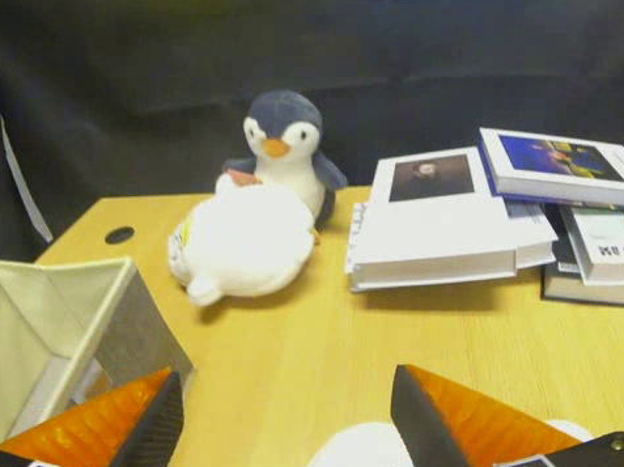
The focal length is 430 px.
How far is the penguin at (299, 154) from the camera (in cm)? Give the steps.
Actual size ~ 16.8 cm
Edge pixels: (244, 119), (346, 184)
Size in the image = sqrt((346 - 244)**2 + (184 - 119)**2) = 121 px
Distance = focal length * actual size / size in the image = 430 * 16.8 / 121 = 59.7 cm
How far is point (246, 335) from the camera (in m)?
0.46
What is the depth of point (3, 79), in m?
0.85
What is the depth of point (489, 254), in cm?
37.3
